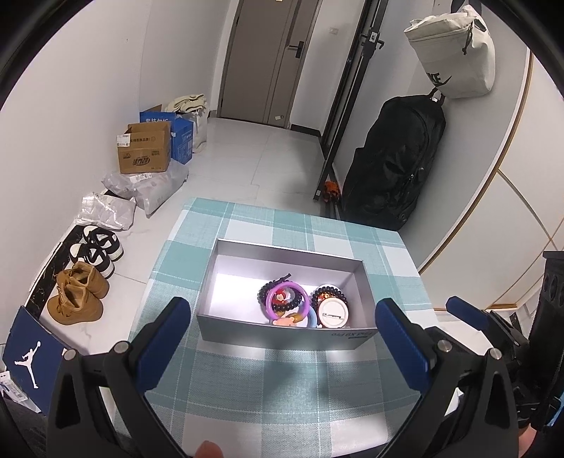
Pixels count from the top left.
distance camera the surface at (323, 421)
Measure in meters. Tell me briefly.
0.162m, roughly.
How far from the camera would you say the bench at (247, 381) is, in meters? Tell me briefly.
Estimated at 0.185m.
Let me know the depth of the checked tabletop at (268, 388). Measure in meters. Tell me briefly.
Around 0.184m.
At what distance from the camera does the round white case at (332, 310) appear, in meters? Tell me briefly.
It's 0.253m away.
What's the distance from my viewpoint to the surface at (190, 353), in meters? Tell me briefly.
It's 0.190m away.
camera to the surface at (144, 334) longer than camera to the surface at (227, 359)? Write 1 for yes and 0 for no.
0
The surface at (365, 392) is how far from the camera, in meters? Tell me briefly.
About 0.190m.
Of the surface at (158, 345) and the surface at (247, 128), which one is farther from the camera? Tell me briefly.
The surface at (247, 128), I'd say.
